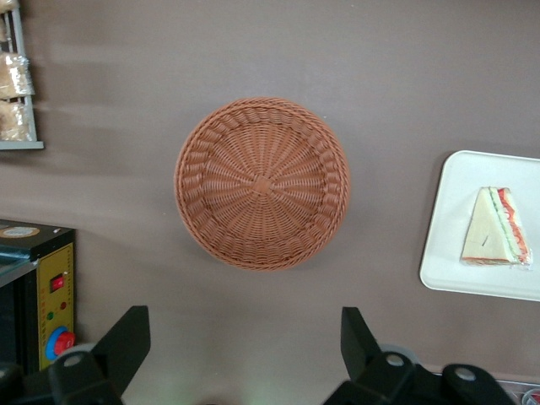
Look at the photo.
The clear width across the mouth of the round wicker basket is 28 cm.
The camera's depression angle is 79°.
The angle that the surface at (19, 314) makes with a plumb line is 46°.
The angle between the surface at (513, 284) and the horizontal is 2°.
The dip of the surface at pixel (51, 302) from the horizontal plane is 88°.
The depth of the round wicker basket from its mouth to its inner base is 5 cm.
